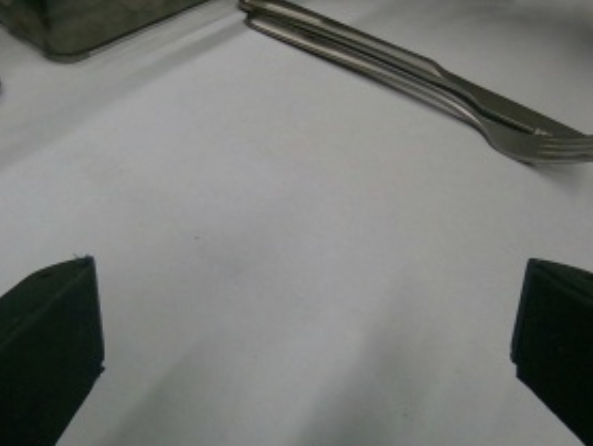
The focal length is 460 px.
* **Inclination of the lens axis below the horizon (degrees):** 48
